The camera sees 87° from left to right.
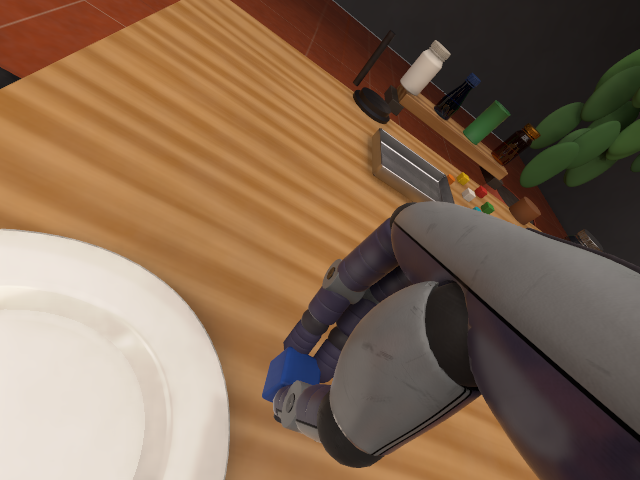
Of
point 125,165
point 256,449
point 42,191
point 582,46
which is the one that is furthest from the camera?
point 582,46

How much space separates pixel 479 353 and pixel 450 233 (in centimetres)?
3.6

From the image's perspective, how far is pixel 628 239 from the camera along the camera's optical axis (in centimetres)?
398.3

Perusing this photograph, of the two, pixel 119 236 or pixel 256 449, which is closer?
pixel 256 449

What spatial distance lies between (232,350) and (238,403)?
4.2 cm

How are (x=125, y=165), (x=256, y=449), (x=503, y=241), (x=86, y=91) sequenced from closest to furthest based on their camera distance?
(x=503, y=241) < (x=256, y=449) < (x=125, y=165) < (x=86, y=91)

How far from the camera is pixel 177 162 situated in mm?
375

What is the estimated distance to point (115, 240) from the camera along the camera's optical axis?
285mm

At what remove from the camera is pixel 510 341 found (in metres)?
0.06

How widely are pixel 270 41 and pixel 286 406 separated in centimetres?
76.6

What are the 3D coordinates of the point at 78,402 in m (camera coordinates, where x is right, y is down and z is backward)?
(-0.148, 0.100, -0.208)

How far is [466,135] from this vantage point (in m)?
0.96

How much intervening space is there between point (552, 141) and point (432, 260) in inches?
93.38

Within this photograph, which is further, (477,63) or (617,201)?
(477,63)

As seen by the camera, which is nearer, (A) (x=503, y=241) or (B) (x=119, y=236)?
(A) (x=503, y=241)

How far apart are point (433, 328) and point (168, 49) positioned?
56.4 centimetres

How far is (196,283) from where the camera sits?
0.998ft

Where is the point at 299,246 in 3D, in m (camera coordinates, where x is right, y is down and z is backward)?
(-0.025, 0.008, -0.407)

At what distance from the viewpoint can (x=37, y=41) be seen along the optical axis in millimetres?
1345

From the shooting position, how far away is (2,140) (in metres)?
0.28

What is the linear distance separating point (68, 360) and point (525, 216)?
1.08 m

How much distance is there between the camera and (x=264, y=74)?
2.024 feet

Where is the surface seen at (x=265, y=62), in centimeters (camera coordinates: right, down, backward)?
(-10.4, -33.9, -64.8)
